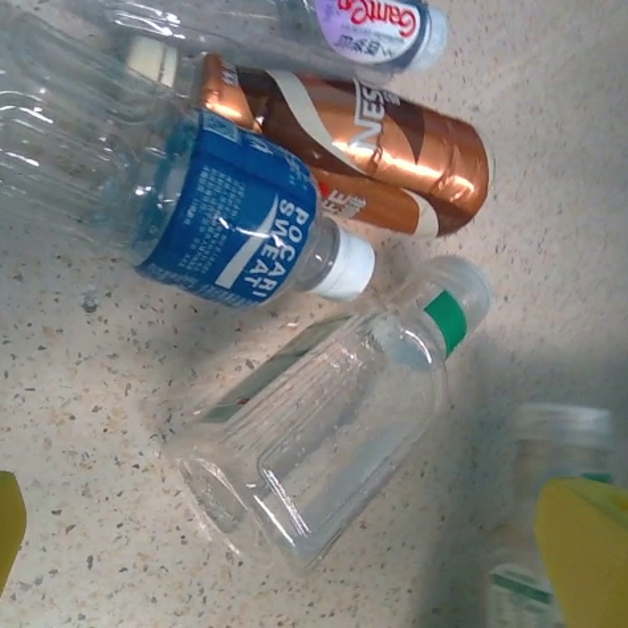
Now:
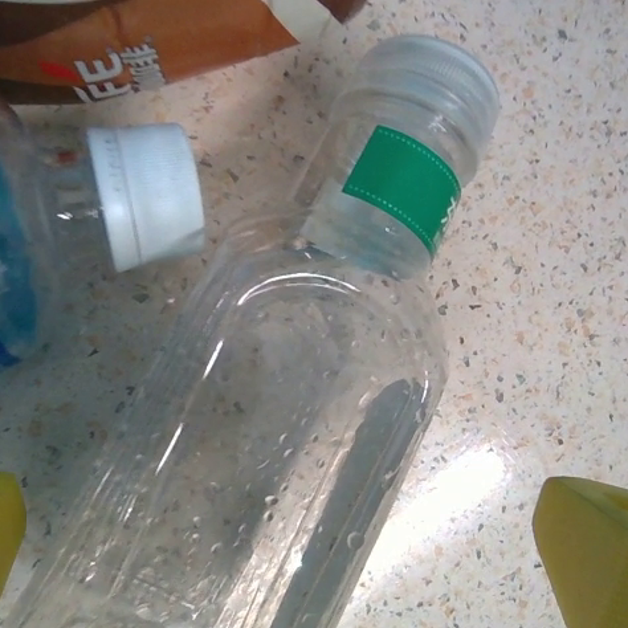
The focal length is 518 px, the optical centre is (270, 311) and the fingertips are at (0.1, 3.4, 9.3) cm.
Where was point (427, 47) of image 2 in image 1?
[471, 267]
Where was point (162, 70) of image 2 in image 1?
[357, 213]
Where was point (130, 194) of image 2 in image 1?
[347, 262]
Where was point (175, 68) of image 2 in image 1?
[361, 215]
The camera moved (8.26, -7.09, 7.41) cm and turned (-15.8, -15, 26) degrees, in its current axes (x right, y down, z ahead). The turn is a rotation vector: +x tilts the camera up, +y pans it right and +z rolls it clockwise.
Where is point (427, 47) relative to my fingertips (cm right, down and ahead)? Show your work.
In image 1: (471, 267)
Lens distortion: small
Without the rotation = (471, 267) rotated by (15.8, 15, -26) degrees = (585, -44)
Parallax in x = 585 - 427 = 158 px
Pixels from centre = 585 - 270 = 315 px
Depth = (focal length * move right - pixels from centre * move ahead) / parallax = (518 * 8.26 - 315 * 7.41) / 158 = (4278.68 - 2334.15) / 158 = 1944.53 / 158 = 12.3 cm
Right of the camera = (x - centre x) * depth / focal length = (427 - 270) * 12.3 / 518 = 3.7 cm
Down from the camera = (y - centre y) * depth / focal length = (47 - 311) * 12.3 / 518 = -6.3 cm
From the fingertips = (right, down, depth) - fingertips = (3.7, -6.3, 12.3) - (0.1, 3.4, 9.3) = (3.6, -9.7, 3.0) cm
Between the fingers? no
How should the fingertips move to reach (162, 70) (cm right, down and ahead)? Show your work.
In image 1: (357, 213)
Lens distortion: small
Without the rotation = (357, 213) rotated by (15.8, 15, -26) degrees = (421, -26)
Parallax in x = 421 - 162 = 259 px
Pixels from centre = 421 - 270 = 151 px
Depth = (focal length * move right - pixels from centre * move ahead) / parallax = (518 * 8.26 - 151 * 7.41) / 259 = (4278.68 - 1118.91) / 259 = 3159.77 / 259 = 12.2 cm
Right of the camera = (x - centre x) * depth / focal length = (162 - 270) * 12.2 / 518 = -2.5 cm
Down from the camera = (y - centre y) * depth / focal length = (70 - 311) * 12.2 / 518 = -5.7 cm
From the fingertips = (right, down, depth) - fingertips = (-2.5, -5.7, 12.2) - (0.1, 3.4, 9.3) = (-2.6, -9.1, 2.9) cm
Between the fingers? no
